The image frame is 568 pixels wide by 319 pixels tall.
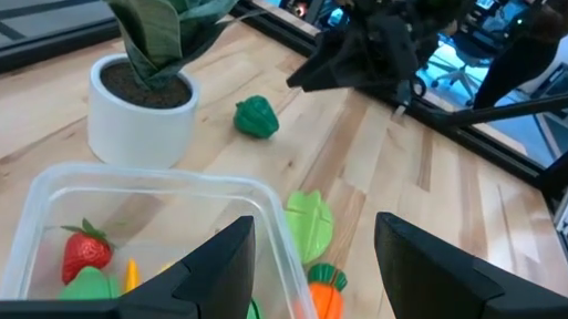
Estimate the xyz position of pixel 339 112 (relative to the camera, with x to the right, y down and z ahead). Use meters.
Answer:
(0.090, -0.077, 0.590)

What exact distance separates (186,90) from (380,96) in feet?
1.474

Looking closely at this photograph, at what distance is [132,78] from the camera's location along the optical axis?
0.325m

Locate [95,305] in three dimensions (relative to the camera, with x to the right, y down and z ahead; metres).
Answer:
(-0.019, 0.014, 0.035)

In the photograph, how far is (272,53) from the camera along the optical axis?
2.164ft

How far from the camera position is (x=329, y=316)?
0.265 meters

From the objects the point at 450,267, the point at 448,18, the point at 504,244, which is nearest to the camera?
the point at 450,267

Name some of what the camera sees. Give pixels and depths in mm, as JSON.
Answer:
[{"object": "red strawberry", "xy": [84, 253], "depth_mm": 234}]

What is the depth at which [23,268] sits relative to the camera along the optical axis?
7.08 inches

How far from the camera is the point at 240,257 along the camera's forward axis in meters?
0.083

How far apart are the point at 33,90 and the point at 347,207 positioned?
1.177 ft

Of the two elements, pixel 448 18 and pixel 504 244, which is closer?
pixel 448 18

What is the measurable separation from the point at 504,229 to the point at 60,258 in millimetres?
556

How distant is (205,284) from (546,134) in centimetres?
425.8

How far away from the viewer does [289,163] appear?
1.450 ft

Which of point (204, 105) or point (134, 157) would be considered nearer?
point (134, 157)

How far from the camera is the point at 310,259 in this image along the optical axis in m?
0.314

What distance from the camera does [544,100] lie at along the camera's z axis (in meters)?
0.609
